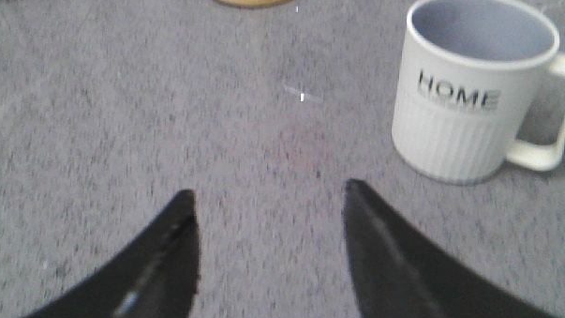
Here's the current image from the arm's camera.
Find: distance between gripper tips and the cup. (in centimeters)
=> 18.2
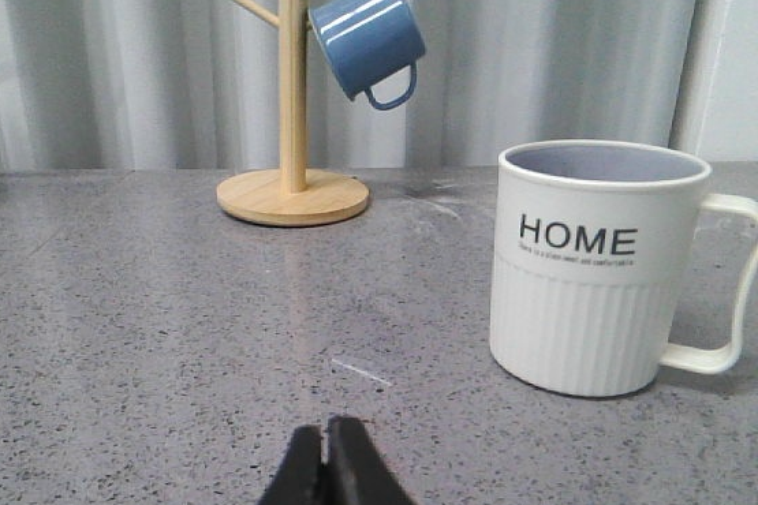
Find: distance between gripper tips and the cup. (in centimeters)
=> 19.1
